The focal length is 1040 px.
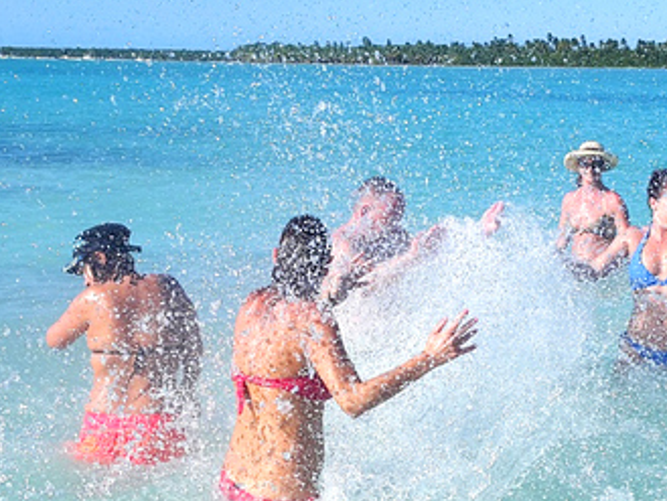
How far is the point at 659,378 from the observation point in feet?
26.6

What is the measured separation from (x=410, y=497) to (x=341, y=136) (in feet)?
78.1

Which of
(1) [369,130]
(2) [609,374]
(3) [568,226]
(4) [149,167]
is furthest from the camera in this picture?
(1) [369,130]

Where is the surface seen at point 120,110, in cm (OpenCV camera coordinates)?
(-979, -642, 4972)

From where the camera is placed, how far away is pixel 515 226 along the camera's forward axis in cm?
1285

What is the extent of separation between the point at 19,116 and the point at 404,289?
3679 centimetres

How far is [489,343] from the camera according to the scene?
28.5 ft

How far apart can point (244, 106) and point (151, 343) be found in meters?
45.9

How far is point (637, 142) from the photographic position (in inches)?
1343

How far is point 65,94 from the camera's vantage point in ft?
203

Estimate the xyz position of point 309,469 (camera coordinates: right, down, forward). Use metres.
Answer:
(-0.13, 1.14, 5.40)

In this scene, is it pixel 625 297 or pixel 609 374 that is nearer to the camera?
pixel 609 374

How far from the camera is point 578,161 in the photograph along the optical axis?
36.0ft

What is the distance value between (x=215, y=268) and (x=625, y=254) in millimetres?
6251

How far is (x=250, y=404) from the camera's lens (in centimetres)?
537

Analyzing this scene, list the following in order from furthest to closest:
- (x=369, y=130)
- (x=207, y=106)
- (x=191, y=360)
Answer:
(x=207, y=106), (x=369, y=130), (x=191, y=360)

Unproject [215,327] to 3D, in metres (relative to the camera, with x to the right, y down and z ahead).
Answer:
(-1.11, 0.74, 9.97)

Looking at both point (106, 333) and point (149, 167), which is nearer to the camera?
point (106, 333)

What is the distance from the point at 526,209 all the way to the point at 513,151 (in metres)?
12.0

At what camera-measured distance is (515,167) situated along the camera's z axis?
82.5ft

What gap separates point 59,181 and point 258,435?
19143 mm

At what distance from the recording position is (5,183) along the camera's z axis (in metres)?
22.7

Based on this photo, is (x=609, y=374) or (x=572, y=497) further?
(x=609, y=374)
